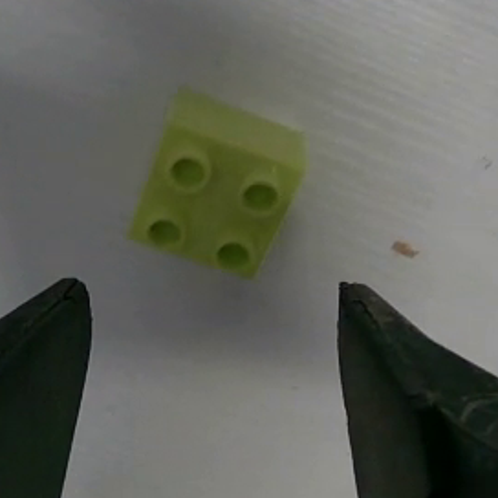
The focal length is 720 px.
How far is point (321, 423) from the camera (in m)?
0.22
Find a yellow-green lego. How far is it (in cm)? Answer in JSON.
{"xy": [227, 165], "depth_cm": 15.4}
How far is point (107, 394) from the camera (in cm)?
21.4
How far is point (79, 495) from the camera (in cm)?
23.8
